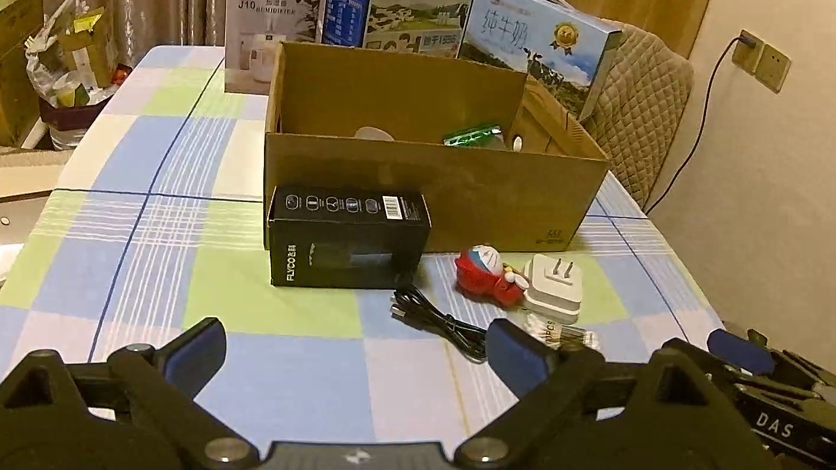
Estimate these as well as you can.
Pulling the white humidifier box located at (272, 27) toward the side edge of the photo it's farthest from: left or right?
A) right
B) left
A)
To move the white humidifier box located at (272, 27) toward the middle of the image, do I slide it left or right?
A) right
B) left
A)
Suppose you trimmed away the right half of the picture. Would most of the white plug adapter located at (555, 289) remain?
A) yes
B) no
B)
